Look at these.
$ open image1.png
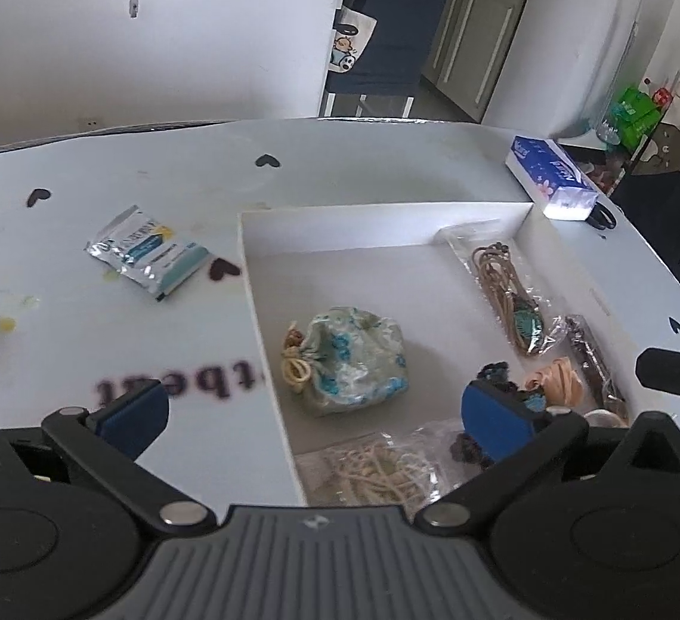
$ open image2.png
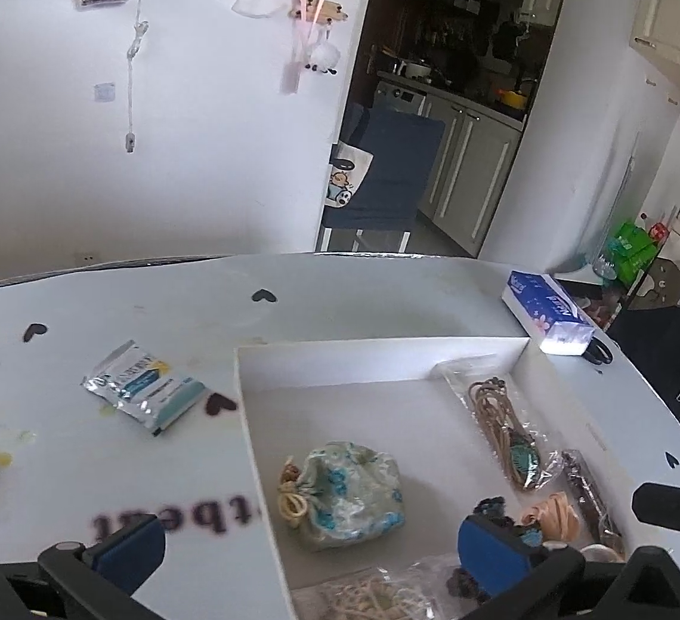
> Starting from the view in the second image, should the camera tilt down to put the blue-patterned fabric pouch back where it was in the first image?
yes
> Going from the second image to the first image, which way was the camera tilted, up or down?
down
